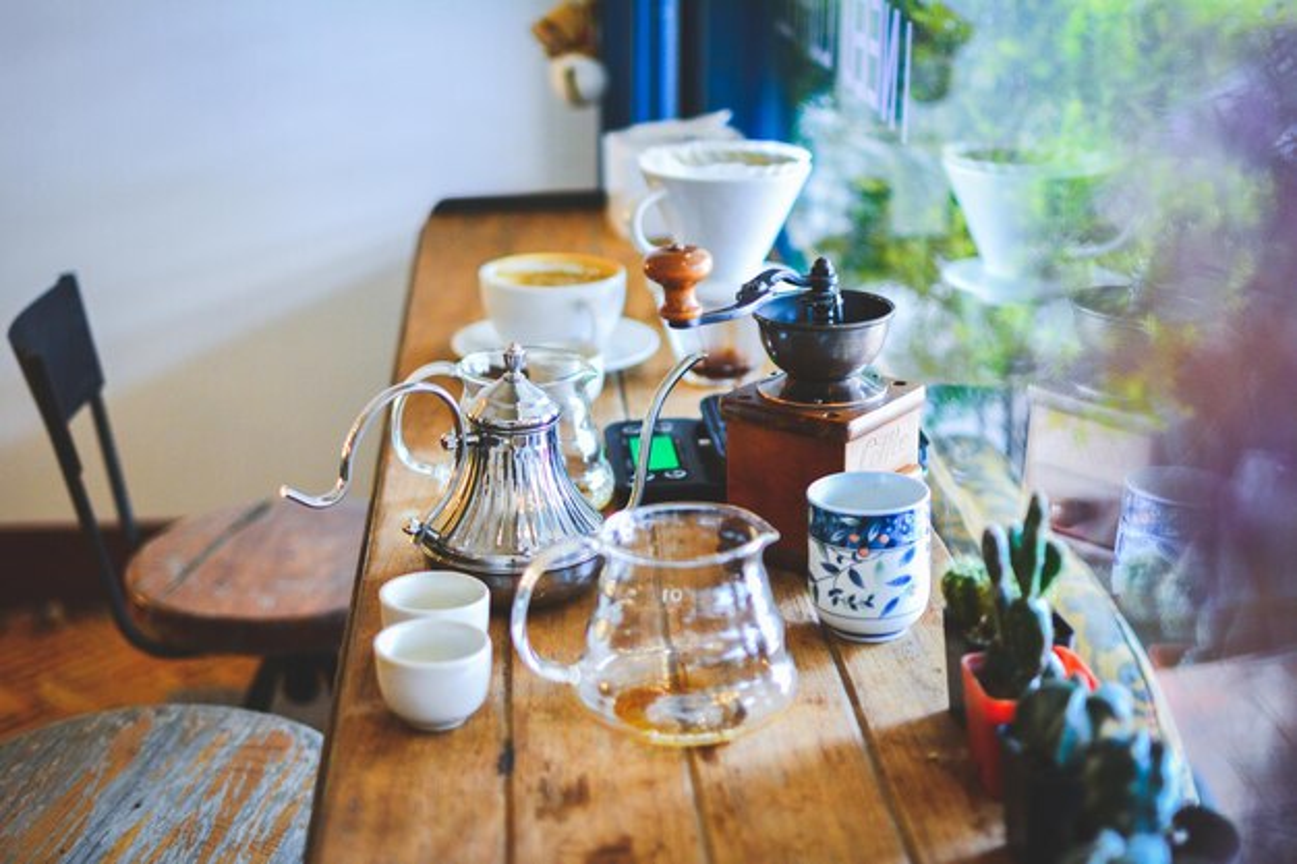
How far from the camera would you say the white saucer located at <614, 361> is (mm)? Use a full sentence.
In camera coordinates, the white saucer located at <614, 361> has a depth of 1819 mm.

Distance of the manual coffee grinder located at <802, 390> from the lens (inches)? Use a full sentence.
In camera coordinates, the manual coffee grinder located at <802, 390> has a depth of 55.7 in.

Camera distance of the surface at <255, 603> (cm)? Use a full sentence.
The z-distance from the camera to the surface at <255, 603> is 198.9 cm.

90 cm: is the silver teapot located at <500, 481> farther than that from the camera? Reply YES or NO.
YES.

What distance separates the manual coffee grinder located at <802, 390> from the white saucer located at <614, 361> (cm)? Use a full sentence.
The distance from the manual coffee grinder located at <802, 390> to the white saucer located at <614, 361> is 42.5 cm.

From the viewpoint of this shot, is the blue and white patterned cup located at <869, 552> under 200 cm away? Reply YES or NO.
YES.

